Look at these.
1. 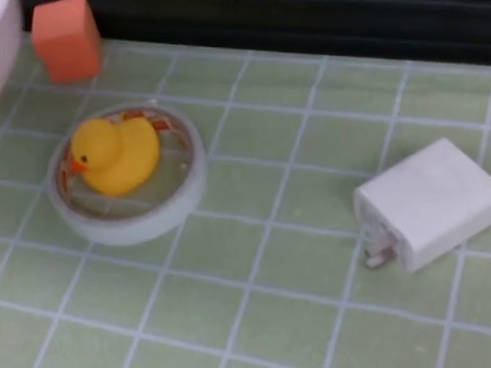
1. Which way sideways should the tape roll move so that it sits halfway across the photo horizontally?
right
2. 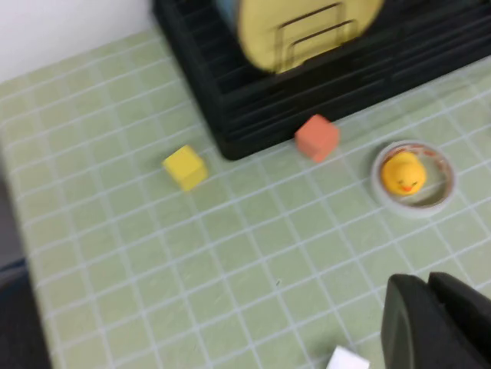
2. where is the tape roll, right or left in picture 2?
right
